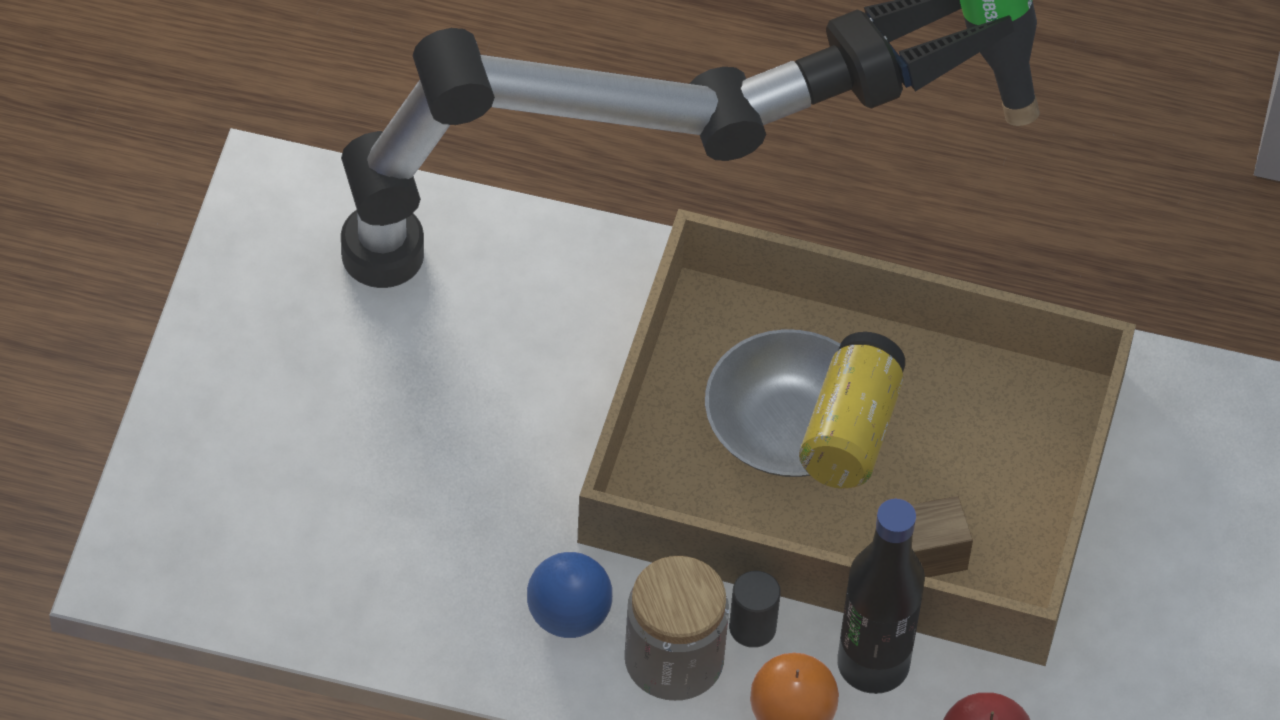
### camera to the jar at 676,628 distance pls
The jar at 676,628 sits about 3.53 meters away.

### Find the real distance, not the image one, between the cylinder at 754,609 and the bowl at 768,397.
Looks like 0.25 meters.

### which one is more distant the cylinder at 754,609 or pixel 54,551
Pixel 54,551 is the farther one.

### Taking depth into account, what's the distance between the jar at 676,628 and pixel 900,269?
Approximately 0.42 meters.

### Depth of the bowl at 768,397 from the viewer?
3.77 meters.

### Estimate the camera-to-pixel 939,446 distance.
It's about 3.76 meters away.

